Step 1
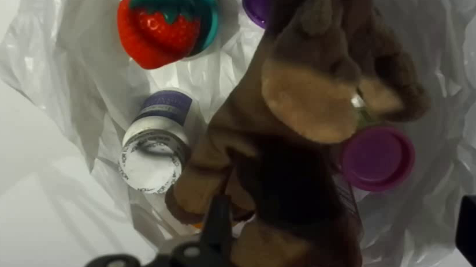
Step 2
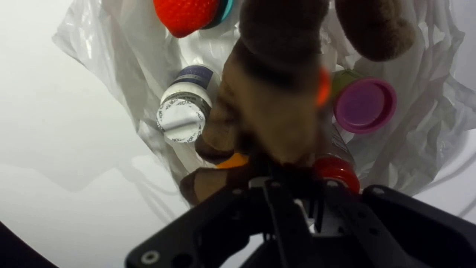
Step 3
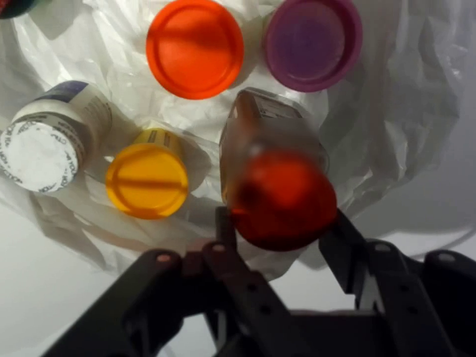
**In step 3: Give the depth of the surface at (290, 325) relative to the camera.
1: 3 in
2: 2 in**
1

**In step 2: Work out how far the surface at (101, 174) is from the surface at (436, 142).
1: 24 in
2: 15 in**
2

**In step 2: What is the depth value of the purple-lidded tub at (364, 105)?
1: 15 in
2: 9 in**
2

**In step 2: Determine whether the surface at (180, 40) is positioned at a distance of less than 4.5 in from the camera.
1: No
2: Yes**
1

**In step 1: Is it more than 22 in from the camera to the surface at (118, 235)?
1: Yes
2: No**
2

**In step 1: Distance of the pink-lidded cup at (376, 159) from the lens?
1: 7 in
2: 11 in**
2

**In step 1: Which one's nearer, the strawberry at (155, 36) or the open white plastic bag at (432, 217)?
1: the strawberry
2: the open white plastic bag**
1

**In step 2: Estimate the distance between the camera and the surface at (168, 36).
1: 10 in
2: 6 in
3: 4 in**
1

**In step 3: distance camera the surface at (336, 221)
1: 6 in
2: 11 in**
1

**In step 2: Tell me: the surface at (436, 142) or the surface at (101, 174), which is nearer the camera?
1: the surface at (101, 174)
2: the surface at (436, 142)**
2

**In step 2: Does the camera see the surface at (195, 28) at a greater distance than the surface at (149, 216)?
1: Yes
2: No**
2

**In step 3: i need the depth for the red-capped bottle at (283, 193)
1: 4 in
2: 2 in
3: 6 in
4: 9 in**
3

